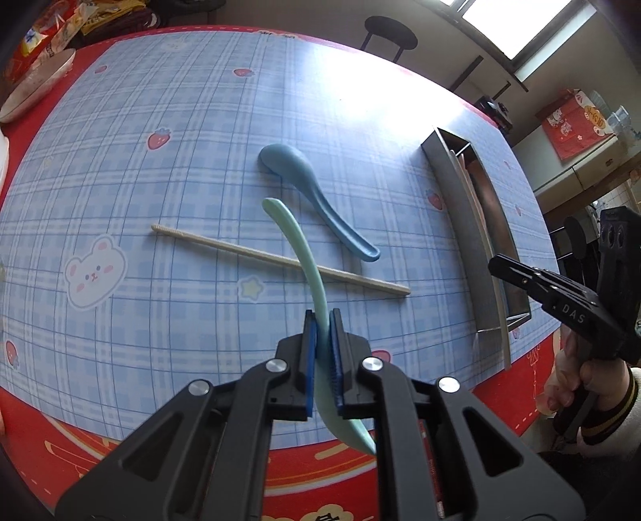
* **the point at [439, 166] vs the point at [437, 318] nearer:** the point at [437, 318]
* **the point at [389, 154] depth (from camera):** 27.5 cm
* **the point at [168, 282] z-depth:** 15.1 cm
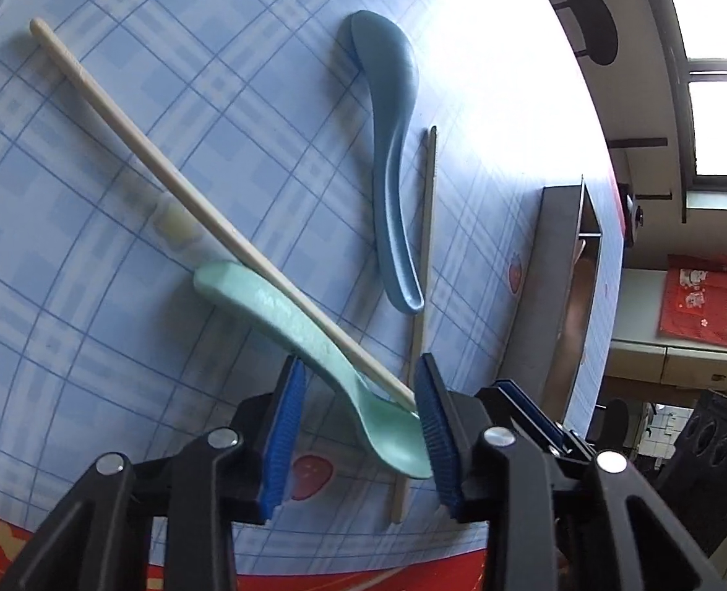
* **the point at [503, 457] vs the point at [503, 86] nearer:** the point at [503, 457]
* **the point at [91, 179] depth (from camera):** 8.8 cm
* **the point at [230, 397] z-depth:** 12.9 cm
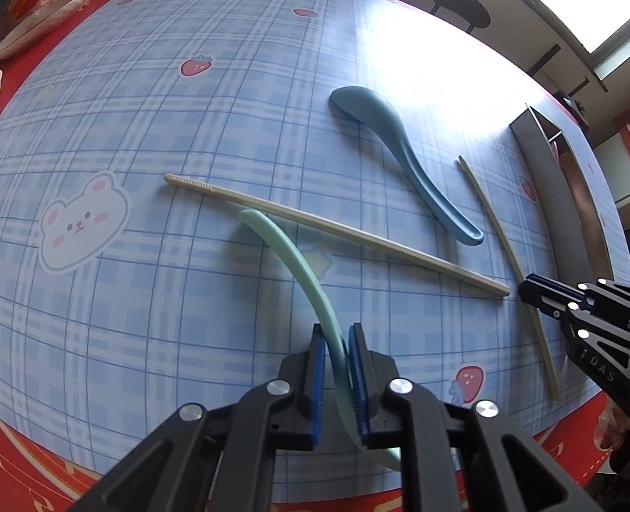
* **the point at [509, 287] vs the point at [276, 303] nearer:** the point at [276, 303]
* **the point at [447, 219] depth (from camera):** 16.1 cm
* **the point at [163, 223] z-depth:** 12.7 cm
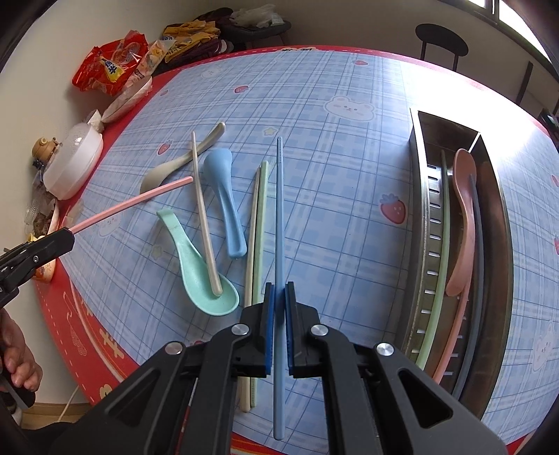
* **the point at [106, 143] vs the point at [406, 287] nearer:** the point at [406, 287]
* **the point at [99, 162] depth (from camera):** 35.9 cm
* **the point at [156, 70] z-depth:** 55.3 cm
